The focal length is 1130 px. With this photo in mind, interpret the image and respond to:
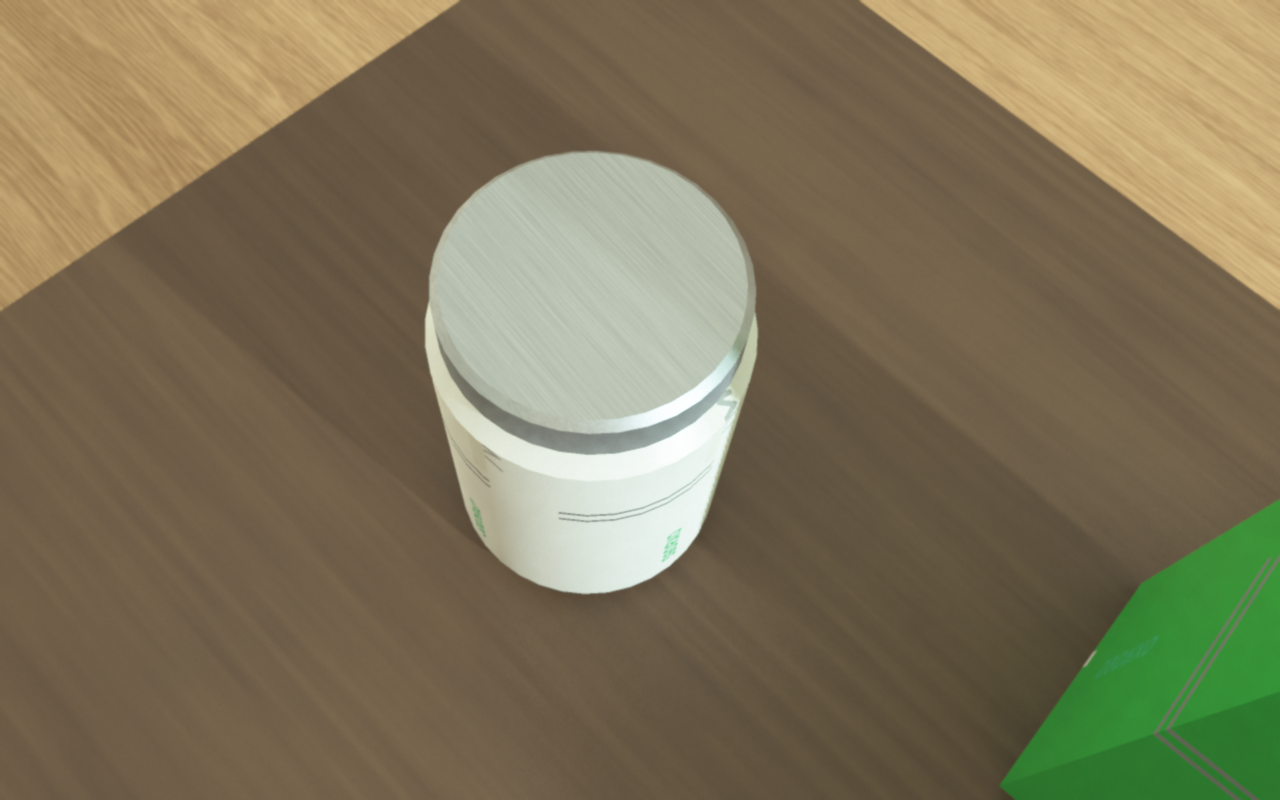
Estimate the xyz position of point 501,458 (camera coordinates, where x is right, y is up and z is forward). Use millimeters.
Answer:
(-29, -12, 238)

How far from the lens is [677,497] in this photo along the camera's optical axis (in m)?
0.26

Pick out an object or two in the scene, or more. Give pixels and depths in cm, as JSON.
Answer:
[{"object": "jar", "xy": [590, 363], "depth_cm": 22.5}]

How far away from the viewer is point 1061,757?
270 millimetres

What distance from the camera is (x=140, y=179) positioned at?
1.40 metres

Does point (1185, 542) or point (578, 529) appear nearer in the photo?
point (578, 529)

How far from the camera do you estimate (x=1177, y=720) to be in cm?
21.6

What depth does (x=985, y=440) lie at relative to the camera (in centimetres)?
34.8

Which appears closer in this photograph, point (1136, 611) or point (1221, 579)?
point (1221, 579)

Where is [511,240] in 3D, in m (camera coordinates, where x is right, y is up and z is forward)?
(-0.027, 0.033, 0.236)

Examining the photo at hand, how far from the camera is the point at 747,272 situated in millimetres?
236

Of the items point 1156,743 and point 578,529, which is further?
point 578,529

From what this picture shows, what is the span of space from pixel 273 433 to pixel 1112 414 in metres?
0.26

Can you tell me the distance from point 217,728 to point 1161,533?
0.901 feet

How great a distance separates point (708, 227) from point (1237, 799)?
0.502 feet

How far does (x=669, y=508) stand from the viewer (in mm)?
268

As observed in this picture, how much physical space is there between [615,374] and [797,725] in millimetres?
135

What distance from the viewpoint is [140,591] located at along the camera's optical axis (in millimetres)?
315
